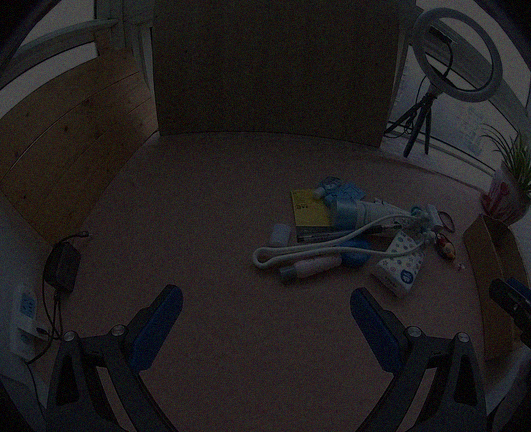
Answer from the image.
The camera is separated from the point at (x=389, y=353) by 6 cm.
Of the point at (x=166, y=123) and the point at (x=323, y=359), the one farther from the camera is the point at (x=166, y=123).
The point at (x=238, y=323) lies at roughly 19 cm from the camera.
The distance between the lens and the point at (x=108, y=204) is 28 cm.
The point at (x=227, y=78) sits 35 cm from the camera.
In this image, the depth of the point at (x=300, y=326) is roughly 19 cm.
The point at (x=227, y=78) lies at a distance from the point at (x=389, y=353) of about 49 cm.
